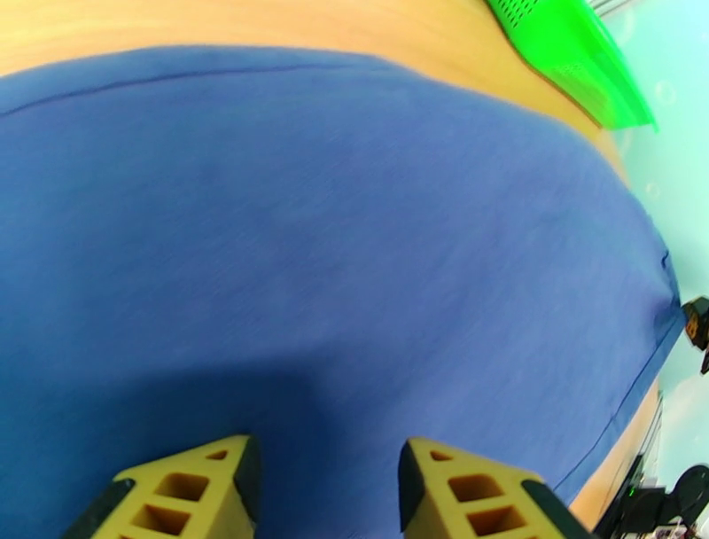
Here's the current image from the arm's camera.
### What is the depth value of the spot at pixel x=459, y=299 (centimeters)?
14.0 centimeters

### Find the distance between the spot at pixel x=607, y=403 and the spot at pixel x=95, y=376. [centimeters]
29.7 centimeters

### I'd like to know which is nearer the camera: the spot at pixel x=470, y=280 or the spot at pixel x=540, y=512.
The spot at pixel x=540, y=512

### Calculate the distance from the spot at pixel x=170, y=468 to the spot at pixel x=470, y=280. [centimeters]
12.6 centimeters

